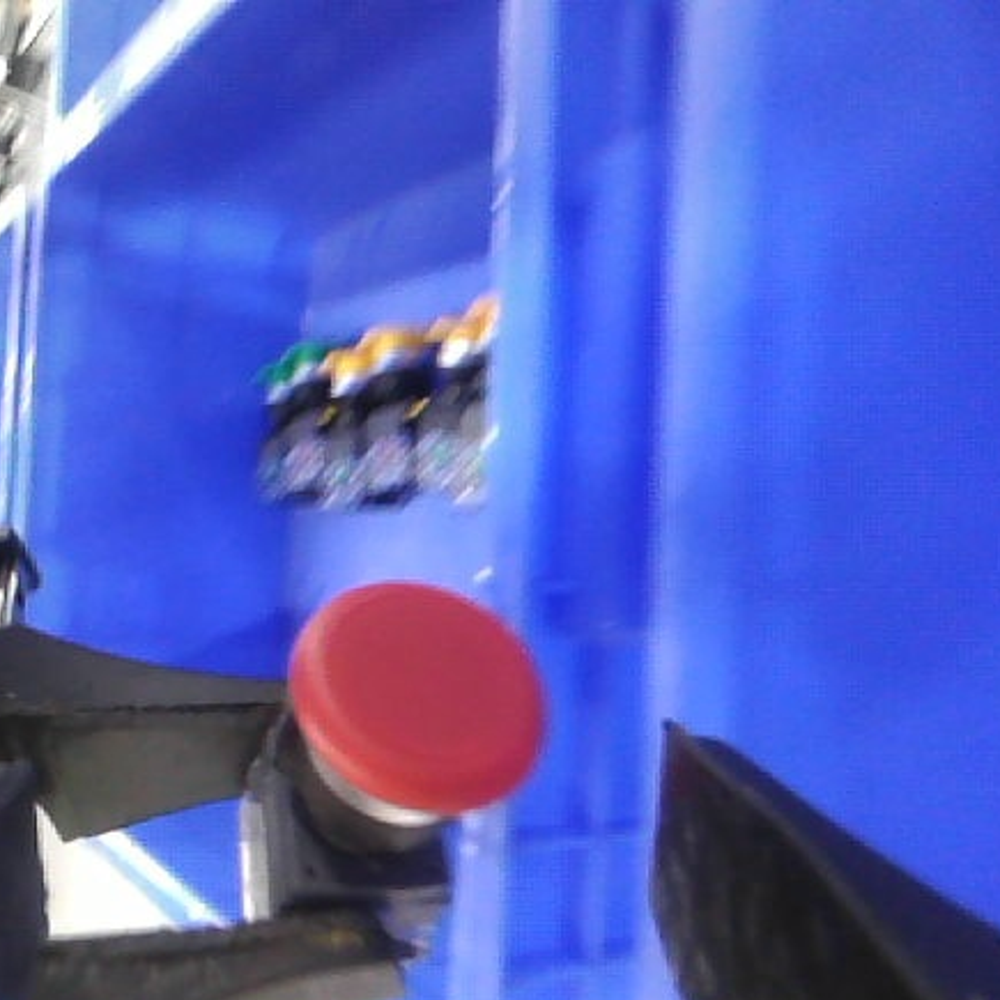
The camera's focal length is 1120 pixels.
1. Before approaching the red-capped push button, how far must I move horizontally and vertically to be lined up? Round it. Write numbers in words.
one centimetre to the right, zero centimetres up
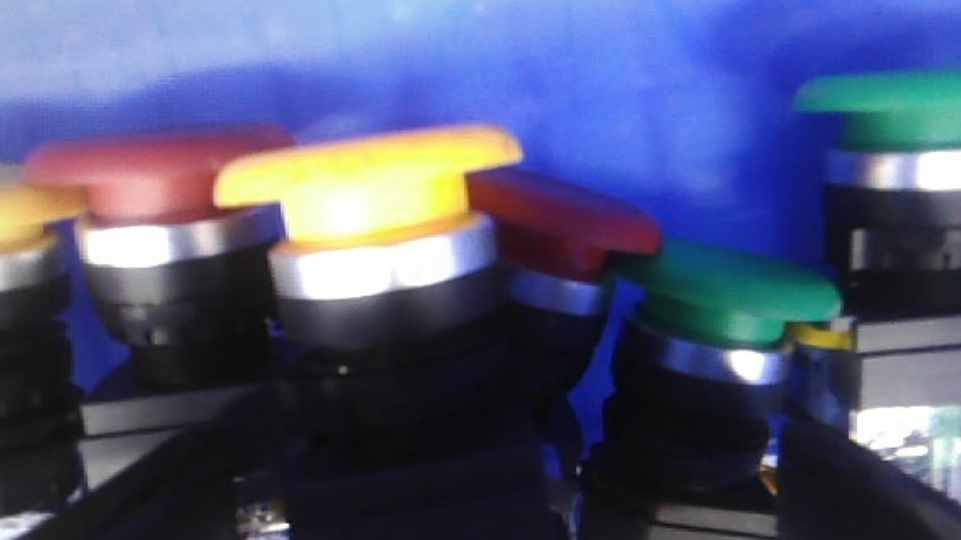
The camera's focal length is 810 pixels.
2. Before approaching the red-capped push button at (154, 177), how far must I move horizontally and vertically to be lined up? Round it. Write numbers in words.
five centimetres to the left, five centimetres up
